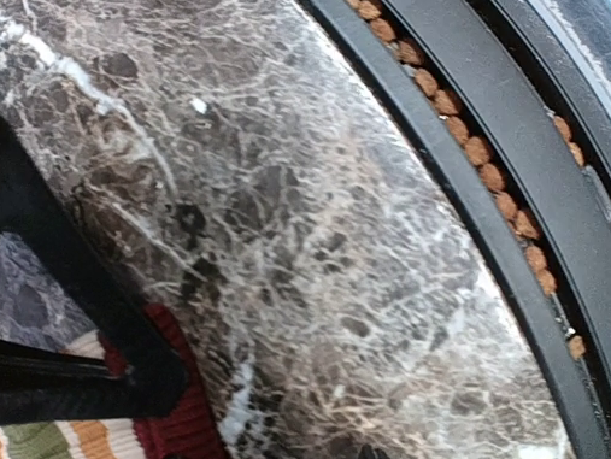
shallower of pixel (27, 409) and pixel (403, 390): Pixel (27, 409)
pixel (497, 390) distance from lens: 4 inches
farthest of pixel (57, 245) and pixel (351, 87): Pixel (351, 87)
camera depth of pixel (580, 457): 4 inches
